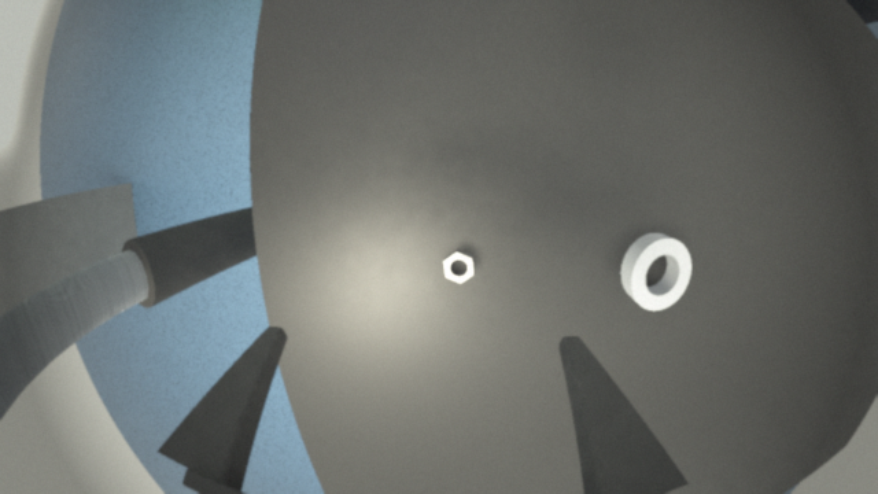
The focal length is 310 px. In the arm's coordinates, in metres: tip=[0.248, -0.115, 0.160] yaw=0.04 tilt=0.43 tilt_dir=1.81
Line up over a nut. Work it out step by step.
Nut: pixel (453, 272)
Going straight down, the gripper lands at: (449, 252)
Error right in the image ~ 0.003 m
Error up in the image ~ -0.013 m
Image right, in the arm's axes = (cos(yaw), sin(yaw)) = (cos(0.04), sin(0.04)) = (0.999, 0.040)
Image up, in the arm's axes = (-sin(yaw), cos(yaw)) = (-0.040, 0.999)
Move = error right * image right + error up * image up = 0.003 * (0.999, 0.040) + (-0.013) * (-0.040, 0.999) = (0.004, -0.013) m
Target = tip + move = (0.248, -0.115) + (0.004, -0.013) = (0.252, -0.128) m
Distance to move = sqrt(0.004**2 + (-0.013)**2) = 0.014 m
Lined up before the move (within 0.02 m)? 0.014 < 0.02, so yes
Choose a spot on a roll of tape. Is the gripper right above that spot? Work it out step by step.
Roll of tape: pixel (671, 276)
Going straight down, the gripper lands at: (449, 252)
Error right in the image ~ 0.174 m
Error up in the image ~ -0.011 m
Image right, in the arm's axes = (cos(yaw), sin(yaw)) = (cos(0.04), sin(0.04)) = (0.999, 0.040)
Image up, in the arm's axes = (-sin(yaw), cos(yaw)) = (-0.040, 0.999)
Move = error right * image right + error up * image up = 0.174 * (0.999, 0.040) + (-0.011) * (-0.040, 0.999) = (0.174, -0.004) m
Target = tip + move = (0.248, -0.115) + (0.174, -0.004) = (0.422, -0.119) m
Distance to move = sqrt(0.174**2 + (-0.004)**2) = 0.174 m
Lined up (within 0.02 m)? 0.174 >= 0.02, so no
